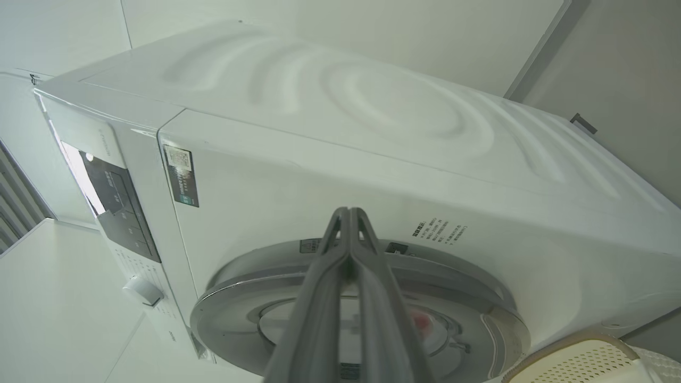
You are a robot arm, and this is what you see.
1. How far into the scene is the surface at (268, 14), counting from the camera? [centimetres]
I'd say 63.1 centimetres.
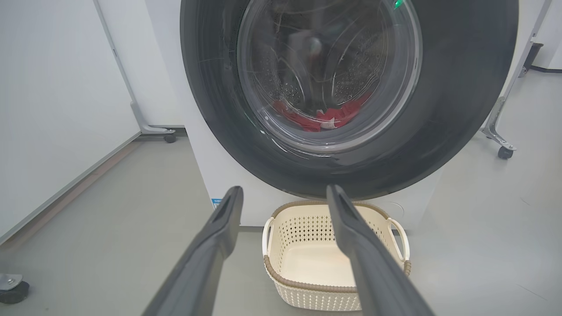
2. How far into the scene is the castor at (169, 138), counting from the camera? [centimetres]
I'd say 118.2 centimetres.
